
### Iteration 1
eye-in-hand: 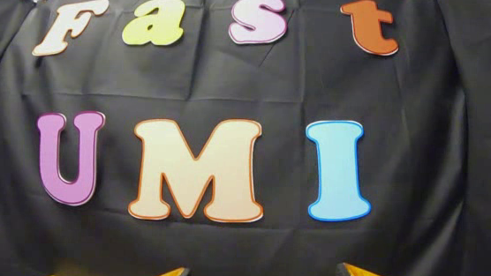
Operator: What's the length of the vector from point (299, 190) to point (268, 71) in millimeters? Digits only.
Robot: 392

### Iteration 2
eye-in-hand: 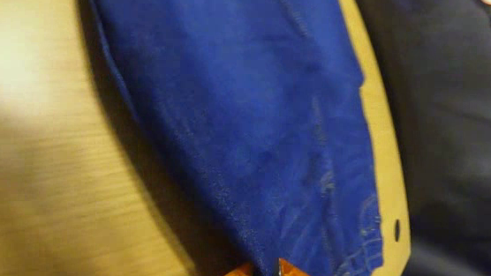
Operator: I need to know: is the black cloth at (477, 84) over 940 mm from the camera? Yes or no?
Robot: no
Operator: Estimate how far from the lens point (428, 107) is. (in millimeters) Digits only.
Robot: 554
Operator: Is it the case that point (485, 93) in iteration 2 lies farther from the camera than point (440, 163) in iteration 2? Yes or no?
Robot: no

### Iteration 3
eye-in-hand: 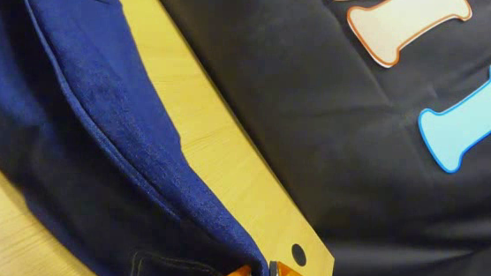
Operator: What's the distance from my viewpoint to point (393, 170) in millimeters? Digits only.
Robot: 547
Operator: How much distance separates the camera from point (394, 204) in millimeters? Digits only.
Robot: 579
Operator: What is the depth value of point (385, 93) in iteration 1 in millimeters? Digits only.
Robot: 799
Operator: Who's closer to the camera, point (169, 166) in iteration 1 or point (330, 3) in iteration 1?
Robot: point (169, 166) in iteration 1

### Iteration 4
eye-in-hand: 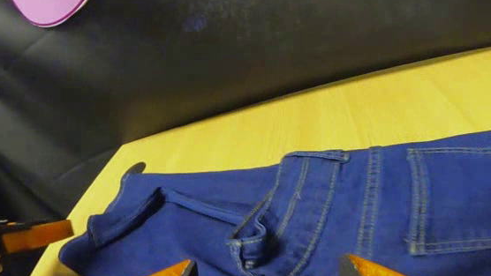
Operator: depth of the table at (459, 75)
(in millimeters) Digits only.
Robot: 351
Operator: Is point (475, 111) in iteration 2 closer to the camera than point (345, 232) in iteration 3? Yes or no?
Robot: yes
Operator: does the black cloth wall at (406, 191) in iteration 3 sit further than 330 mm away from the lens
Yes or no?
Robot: yes
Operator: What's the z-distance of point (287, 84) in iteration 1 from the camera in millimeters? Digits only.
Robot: 794
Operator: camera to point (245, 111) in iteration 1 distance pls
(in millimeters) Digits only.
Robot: 773
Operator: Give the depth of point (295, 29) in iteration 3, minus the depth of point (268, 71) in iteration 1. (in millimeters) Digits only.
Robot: -278
